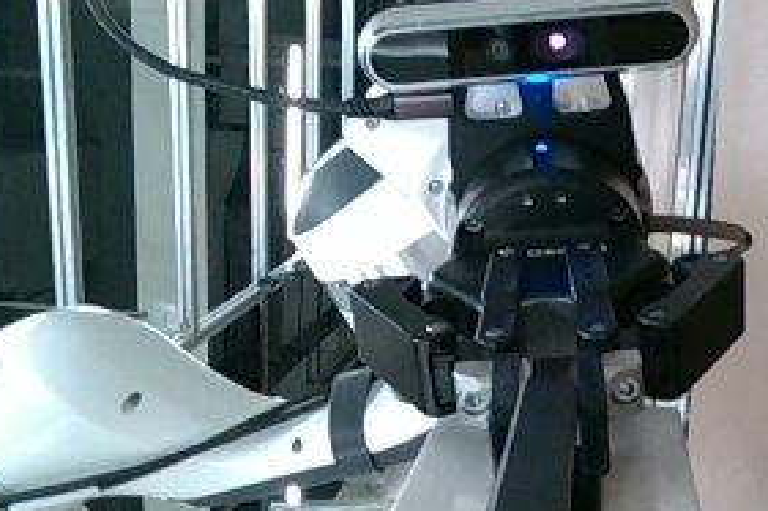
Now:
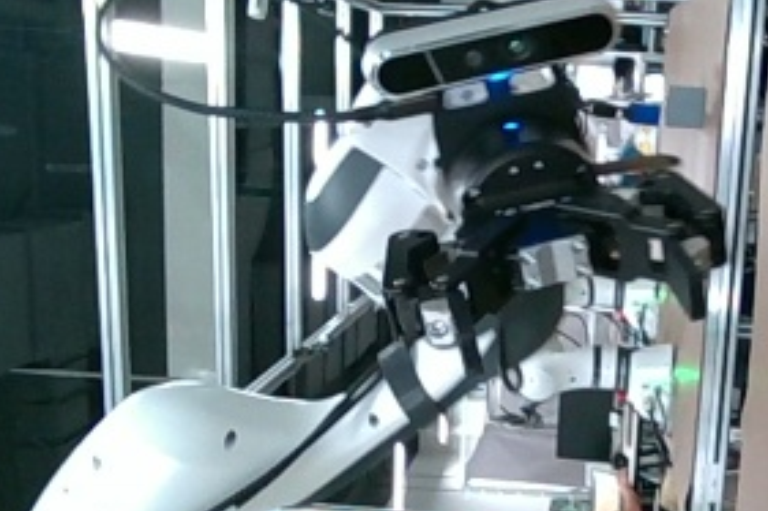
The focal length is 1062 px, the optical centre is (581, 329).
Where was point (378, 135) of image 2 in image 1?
moved
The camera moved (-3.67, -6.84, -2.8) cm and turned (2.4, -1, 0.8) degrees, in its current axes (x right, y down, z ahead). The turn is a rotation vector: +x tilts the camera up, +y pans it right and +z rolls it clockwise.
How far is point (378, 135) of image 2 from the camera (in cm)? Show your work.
Same point in image 1: it moved, so can't triangulate
Depth by eye ≈ 52.1 cm
